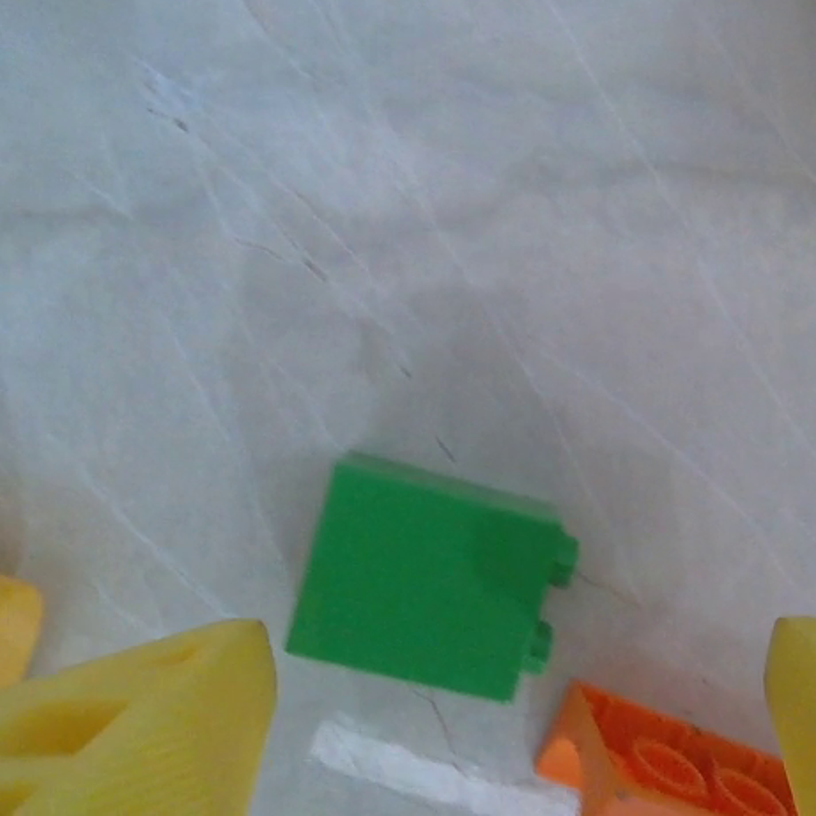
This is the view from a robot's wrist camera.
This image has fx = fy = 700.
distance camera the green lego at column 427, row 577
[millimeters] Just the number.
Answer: 110
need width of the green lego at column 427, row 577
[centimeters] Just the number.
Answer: 3.8
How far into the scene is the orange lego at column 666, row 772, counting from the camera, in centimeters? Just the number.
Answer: 11.7
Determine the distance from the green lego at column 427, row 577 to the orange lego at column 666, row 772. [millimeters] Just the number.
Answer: 54
